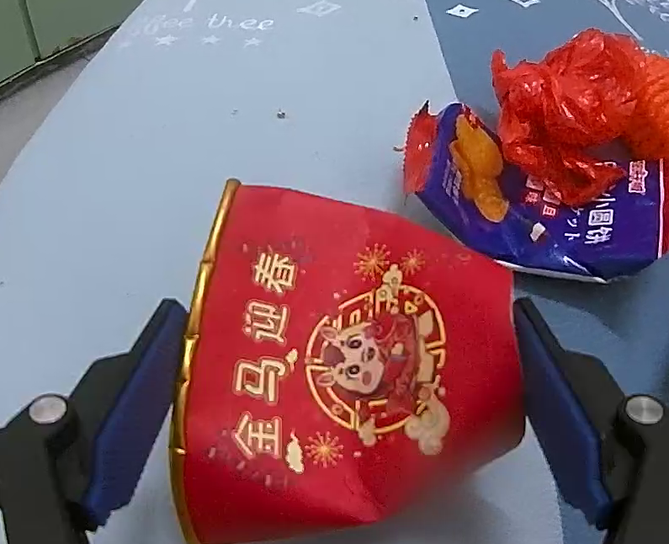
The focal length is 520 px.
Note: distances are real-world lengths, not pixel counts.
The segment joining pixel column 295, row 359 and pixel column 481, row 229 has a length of 10.2 cm.
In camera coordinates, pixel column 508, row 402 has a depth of 11.0 cm.
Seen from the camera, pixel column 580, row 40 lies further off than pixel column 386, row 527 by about 9.7 cm.
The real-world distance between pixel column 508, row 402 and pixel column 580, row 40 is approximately 21.3 cm.
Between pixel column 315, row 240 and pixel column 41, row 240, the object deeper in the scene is pixel column 41, row 240.
